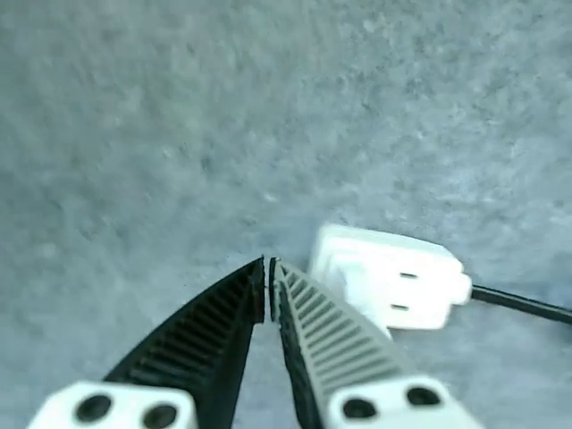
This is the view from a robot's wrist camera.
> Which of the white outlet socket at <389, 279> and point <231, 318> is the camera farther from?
white outlet socket at <389, 279>
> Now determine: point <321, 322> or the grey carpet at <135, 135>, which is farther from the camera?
grey carpet at <135, 135>
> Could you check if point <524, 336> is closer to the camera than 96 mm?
No.
